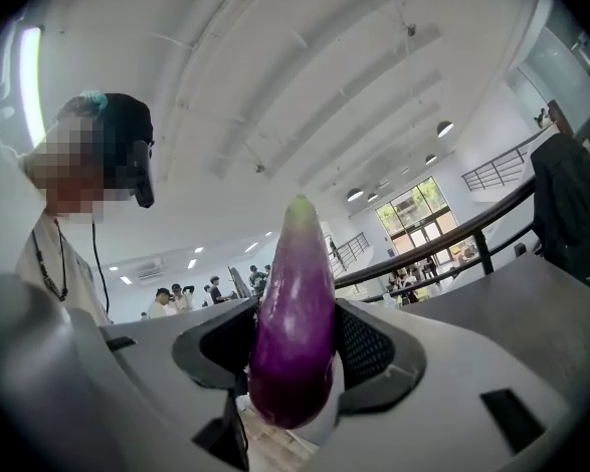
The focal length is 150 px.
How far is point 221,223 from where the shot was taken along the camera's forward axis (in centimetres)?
270.6

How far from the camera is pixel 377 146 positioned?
4.085 metres

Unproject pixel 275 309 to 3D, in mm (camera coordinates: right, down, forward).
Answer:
(-11, 41, 80)

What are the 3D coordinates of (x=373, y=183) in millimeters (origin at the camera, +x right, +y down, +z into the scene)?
(3477, -2312, 6040)

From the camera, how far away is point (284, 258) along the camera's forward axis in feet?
0.320

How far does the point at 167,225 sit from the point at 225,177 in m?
1.672

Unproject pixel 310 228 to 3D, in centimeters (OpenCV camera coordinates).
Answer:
(1.1, -0.5, 10.9)

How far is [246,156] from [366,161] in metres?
3.782

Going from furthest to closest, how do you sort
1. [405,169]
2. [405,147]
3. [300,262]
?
[405,169], [405,147], [300,262]

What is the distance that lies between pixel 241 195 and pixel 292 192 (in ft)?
6.015

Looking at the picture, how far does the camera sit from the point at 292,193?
4.611 meters

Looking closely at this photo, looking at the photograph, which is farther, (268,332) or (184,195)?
(184,195)

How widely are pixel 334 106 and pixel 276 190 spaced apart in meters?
2.536

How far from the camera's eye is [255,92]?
5.635 ft

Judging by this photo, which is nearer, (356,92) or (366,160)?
(356,92)

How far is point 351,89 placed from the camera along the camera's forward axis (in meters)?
2.179

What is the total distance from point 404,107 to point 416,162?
10.046ft

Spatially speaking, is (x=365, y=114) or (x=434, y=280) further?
(x=365, y=114)

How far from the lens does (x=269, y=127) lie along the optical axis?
2.512 metres

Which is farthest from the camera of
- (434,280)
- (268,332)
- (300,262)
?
(434,280)

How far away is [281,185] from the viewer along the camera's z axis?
4.363 metres

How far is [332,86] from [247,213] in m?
3.114

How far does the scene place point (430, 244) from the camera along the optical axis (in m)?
0.700
